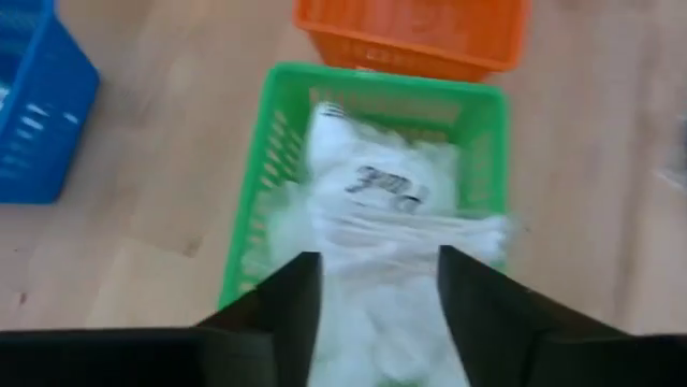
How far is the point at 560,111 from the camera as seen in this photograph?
216 millimetres

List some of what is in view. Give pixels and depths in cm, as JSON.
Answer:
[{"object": "white puffy packet", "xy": [388, 215], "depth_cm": 14.5}, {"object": "green bin", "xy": [258, 184], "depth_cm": 16.0}]

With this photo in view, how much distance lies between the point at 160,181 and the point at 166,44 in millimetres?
97

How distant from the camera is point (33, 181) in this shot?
7.35 inches

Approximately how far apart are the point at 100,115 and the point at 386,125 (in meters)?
0.19

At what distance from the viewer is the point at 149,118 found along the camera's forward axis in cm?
22.2

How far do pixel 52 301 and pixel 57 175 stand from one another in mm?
73

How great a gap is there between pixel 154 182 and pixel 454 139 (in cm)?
18.0

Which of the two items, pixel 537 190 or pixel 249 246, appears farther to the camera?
pixel 537 190

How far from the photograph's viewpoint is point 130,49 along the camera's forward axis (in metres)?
0.23

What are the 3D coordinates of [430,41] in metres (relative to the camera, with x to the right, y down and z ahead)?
(0.056, -0.102, 0.228)

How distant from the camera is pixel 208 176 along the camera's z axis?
0.21 meters

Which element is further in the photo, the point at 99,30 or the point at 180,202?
the point at 99,30

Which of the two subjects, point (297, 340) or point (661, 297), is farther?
point (661, 297)

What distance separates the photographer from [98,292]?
0.20m

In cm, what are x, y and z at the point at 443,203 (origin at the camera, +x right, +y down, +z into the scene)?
(4.3, 0.3, 15.3)

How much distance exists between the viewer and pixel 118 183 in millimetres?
213

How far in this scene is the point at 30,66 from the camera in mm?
174
